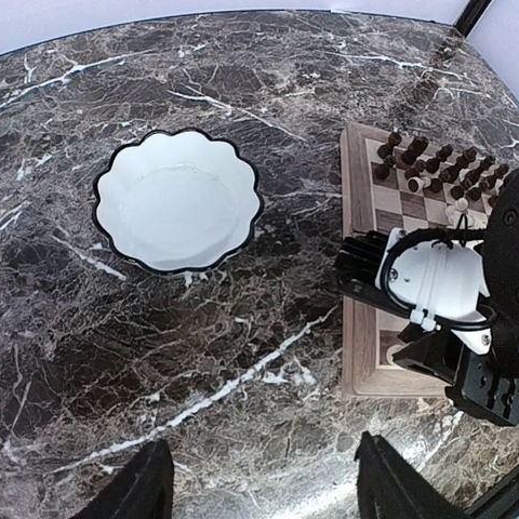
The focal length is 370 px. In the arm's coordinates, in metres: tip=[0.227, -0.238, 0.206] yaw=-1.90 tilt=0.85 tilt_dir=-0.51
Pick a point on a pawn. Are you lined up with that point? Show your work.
Pawn: at (394, 140)
Going straight down, the gripper lands at: (212, 430)
Offset right in the image ≈ 0.168 m
Offset up in the image ≈ 0.263 m
Image right, in the arm's axes = (cos(yaw), sin(yaw)) = (cos(-1.90), sin(-1.90)) = (-0.323, -0.946)
Image up, in the arm's axes = (-sin(yaw), cos(yaw)) = (0.946, -0.323)
Move = offset right × image right + offset up × image up = 0.168 × (-0.323, -0.946) + 0.263 × (0.946, -0.323) = (0.195, -0.244) m
Goal = tip + move = (0.227, -0.238) + (0.195, -0.244) = (0.422, -0.482) m
Length of the move = √(0.195² + (-0.244)²) = 0.312 m
Lined up (within 0.02 m)? 0.312 ≥ 0.02, so no
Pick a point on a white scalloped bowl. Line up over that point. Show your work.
White scalloped bowl: at (181, 204)
Going straight down, the gripper lands at: (212, 430)
Offset right in the image ≈ -0.035 m
Offset up in the image ≈ 0.192 m
Image right, in the arm's axes = (cos(yaw), sin(yaw)) = (cos(-1.90), sin(-1.90)) = (-0.323, -0.946)
Image up, in the arm's axes = (-sin(yaw), cos(yaw)) = (0.946, -0.323)
Move = offset right × image right + offset up × image up = -0.035 × (-0.323, -0.946) + 0.192 × (0.946, -0.323) = (0.193, -0.029) m
Goal = tip + move = (0.227, -0.238) + (0.193, -0.029) = (0.420, -0.267) m
Length of the move = √(0.193² + (-0.029)²) = 0.195 m
Lined up before moving (within 0.02 m)? 0.195 ≥ 0.02, so no
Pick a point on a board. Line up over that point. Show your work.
Board: at (377, 204)
Going straight down, the gripper lands at: (212, 430)
Offset right in the image ≈ 0.150 m
Offset up in the image ≈ 0.200 m
Image right, in the arm's axes = (cos(yaw), sin(yaw)) = (cos(-1.90), sin(-1.90)) = (-0.323, -0.946)
Image up, in the arm's axes = (-sin(yaw), cos(yaw)) = (0.946, -0.323)
Move = offset right × image right + offset up × image up = 0.150 × (-0.323, -0.946) + 0.200 × (0.946, -0.323) = (0.141, -0.207) m
Goal = tip + move = (0.227, -0.238) + (0.141, -0.207) = (0.368, -0.445) m
Length of the move = √(0.141² + (-0.207)²) = 0.250 m
Lined up before moving (within 0.02 m)? 0.250 ≥ 0.02, so no
